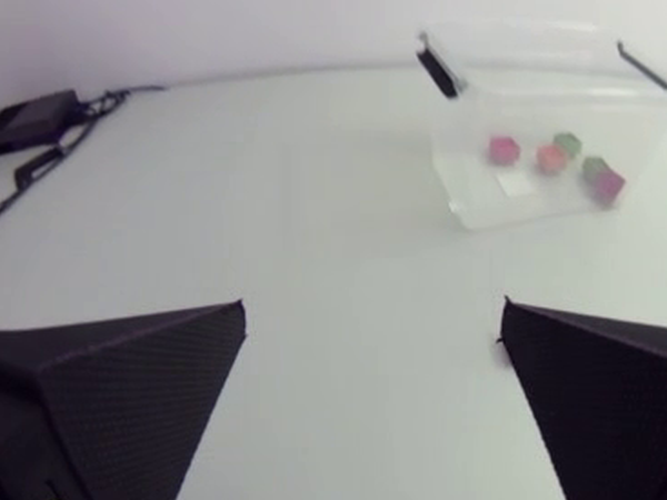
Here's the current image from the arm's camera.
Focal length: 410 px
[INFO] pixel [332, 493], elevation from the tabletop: 0.0 centimetres
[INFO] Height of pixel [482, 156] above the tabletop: 10.2 centimetres
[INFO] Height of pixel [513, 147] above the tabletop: 11.1 centimetres
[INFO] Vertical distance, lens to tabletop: 32.2 centimetres
